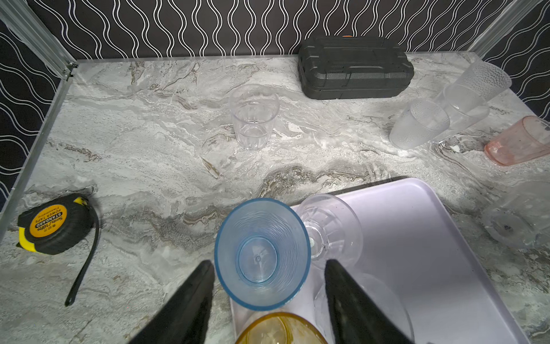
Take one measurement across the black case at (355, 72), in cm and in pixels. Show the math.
Real size ~ 14.1 cm
Opposite edges: (355, 37), (356, 98)
Size in pixels = sqrt((356 - 355)**2 + (98 - 37)**2) = 61 px
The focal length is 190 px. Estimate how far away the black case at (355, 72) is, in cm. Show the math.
Distance from the camera = focal length * real size / size in pixels = 190 * 14.1 / 61 = 43.9 cm
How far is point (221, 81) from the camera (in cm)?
45.4
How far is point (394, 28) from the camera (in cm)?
55.0
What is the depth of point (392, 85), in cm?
43.2
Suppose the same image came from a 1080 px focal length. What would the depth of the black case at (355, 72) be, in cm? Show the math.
Distance from the camera = focal length * real size / size in pixels = 1080 * 14.1 / 61 = 249.6 cm
